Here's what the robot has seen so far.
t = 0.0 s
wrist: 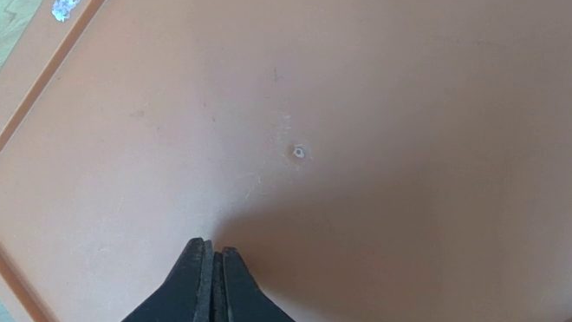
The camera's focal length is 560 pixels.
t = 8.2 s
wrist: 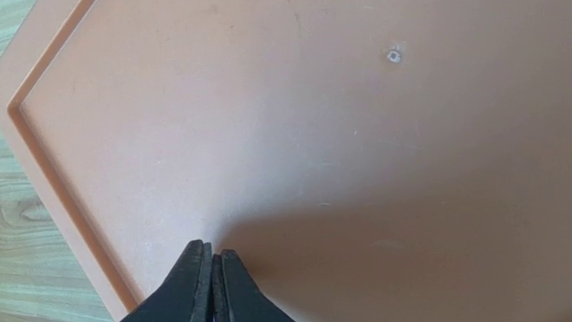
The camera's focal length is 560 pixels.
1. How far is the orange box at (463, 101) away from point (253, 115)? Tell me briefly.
About 0.050 m.
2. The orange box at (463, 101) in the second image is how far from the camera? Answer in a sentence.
It's roughly 0.119 m from the lens.
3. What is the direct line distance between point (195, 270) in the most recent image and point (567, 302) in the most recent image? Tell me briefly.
Roughly 0.076 m in a straight line.
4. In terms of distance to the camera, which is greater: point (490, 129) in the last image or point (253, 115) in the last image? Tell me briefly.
Looks like point (253, 115) in the last image.
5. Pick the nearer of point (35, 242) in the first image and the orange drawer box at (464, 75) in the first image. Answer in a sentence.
Pretty sure it's the orange drawer box at (464, 75) in the first image.
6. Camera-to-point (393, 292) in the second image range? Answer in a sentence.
It's 0.132 m away.
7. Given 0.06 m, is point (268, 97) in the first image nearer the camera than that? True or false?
false
